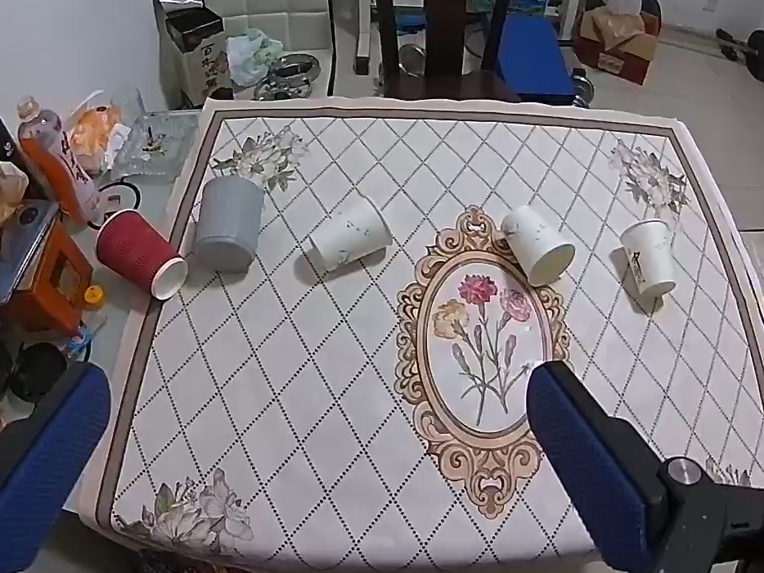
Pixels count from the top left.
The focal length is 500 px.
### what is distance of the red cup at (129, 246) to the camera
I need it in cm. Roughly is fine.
61 cm

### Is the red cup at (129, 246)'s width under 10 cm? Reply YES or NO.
YES

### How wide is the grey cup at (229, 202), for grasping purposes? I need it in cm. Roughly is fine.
8 cm

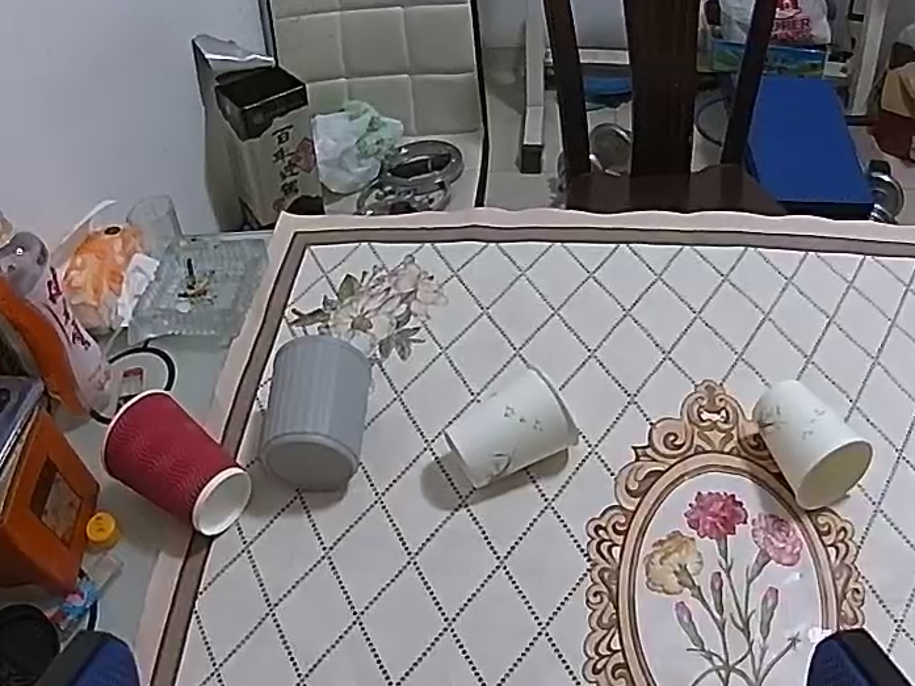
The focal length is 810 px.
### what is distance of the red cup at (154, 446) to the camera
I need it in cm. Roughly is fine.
61 cm

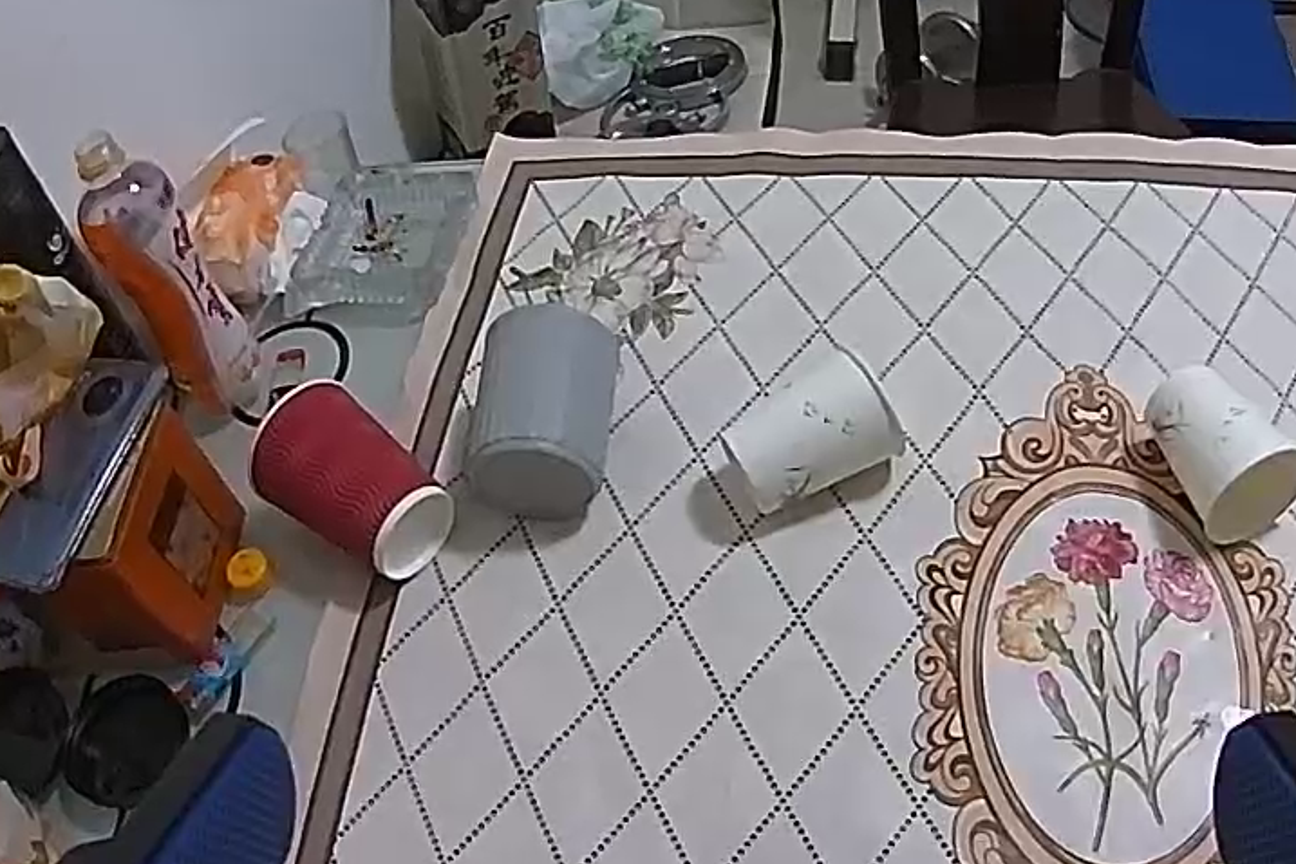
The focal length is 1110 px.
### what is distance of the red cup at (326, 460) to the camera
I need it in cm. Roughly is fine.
61 cm

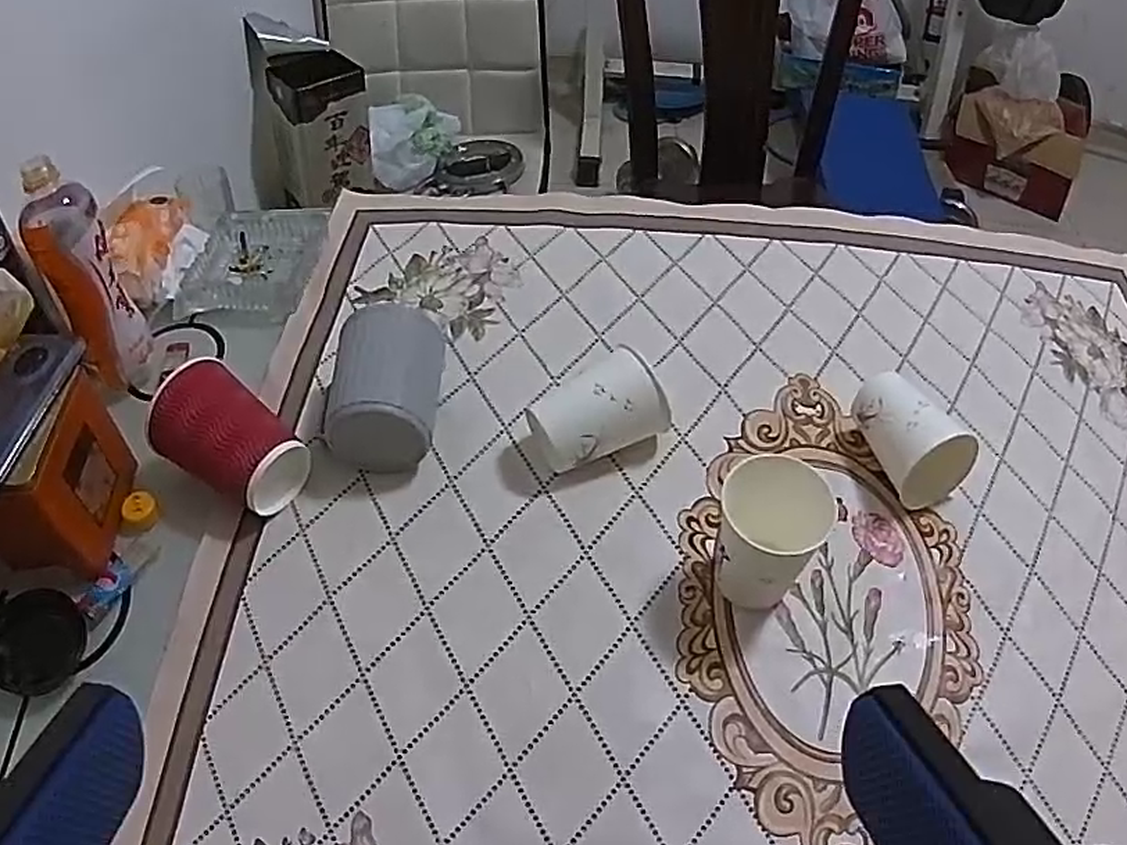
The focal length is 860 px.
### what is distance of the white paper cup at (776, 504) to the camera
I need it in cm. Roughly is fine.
50 cm

